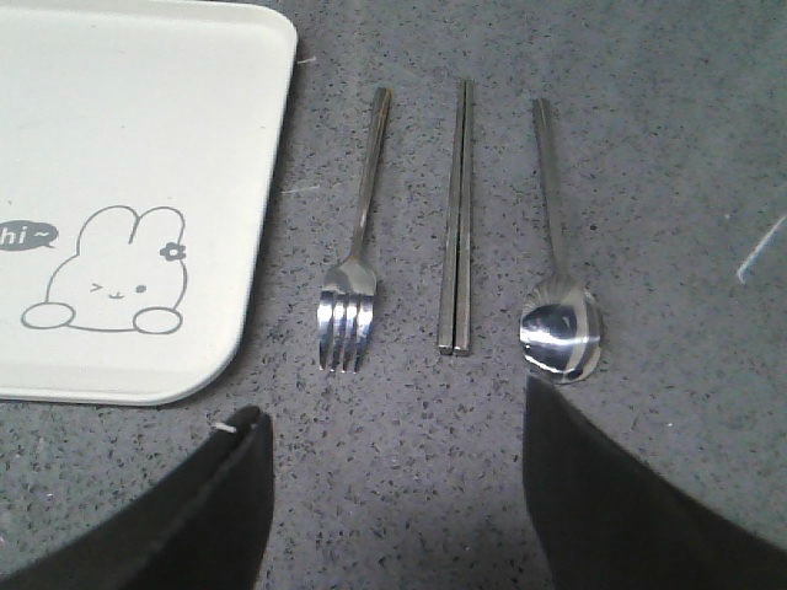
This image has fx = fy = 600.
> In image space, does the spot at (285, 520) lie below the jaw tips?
Yep
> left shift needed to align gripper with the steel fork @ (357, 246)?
Yep
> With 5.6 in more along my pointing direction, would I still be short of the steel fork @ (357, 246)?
Yep
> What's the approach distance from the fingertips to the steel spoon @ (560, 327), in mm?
About 147 mm
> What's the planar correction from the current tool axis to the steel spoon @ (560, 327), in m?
Right: 0.071 m and down: 0.043 m
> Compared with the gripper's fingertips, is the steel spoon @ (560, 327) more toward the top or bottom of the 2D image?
Top
